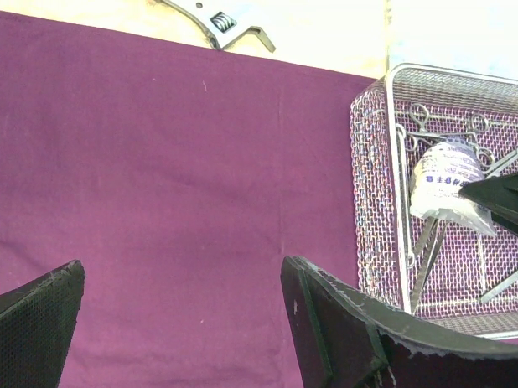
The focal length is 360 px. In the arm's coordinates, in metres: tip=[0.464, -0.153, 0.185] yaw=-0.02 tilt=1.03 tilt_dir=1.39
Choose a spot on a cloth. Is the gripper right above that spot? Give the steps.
Cloth: pixel (57, 142)
Going straight down, the gripper lands at: (146, 264)
Offset right in the picture ≈ -0.078 m
Offset up in the picture ≈ 0.098 m
Picture right, in the arm's axes = (cos(yaw), sin(yaw)) = (cos(-0.02), sin(-0.02)) = (1.000, -0.020)
Picture up, in the arm's axes = (-sin(yaw), cos(yaw)) = (0.020, 1.000)
Move = offset right · picture right + offset up · picture up = -0.078 · (1.000, -0.020) + 0.098 · (0.020, 1.000) = (-0.076, 0.100) m
New position = tip + move = (0.464, -0.153) + (-0.076, 0.100) = (0.388, -0.053) m
Length of the move = √((-0.076)² + 0.100²) = 0.126 m
Lined up (within 0.02 m)? 0.126 ≥ 0.02, so no
